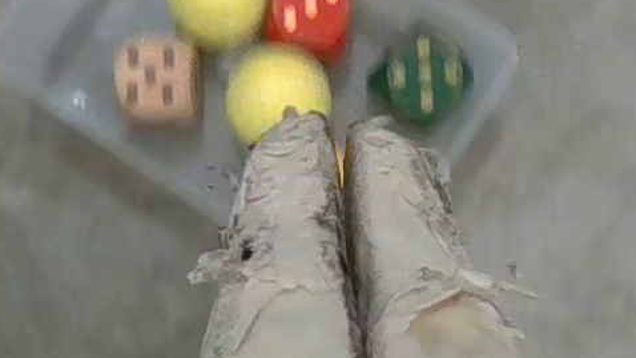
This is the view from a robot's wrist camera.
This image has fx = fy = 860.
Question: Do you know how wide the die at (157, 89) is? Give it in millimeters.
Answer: 50 mm

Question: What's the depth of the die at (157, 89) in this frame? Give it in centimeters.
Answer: 51.7 cm

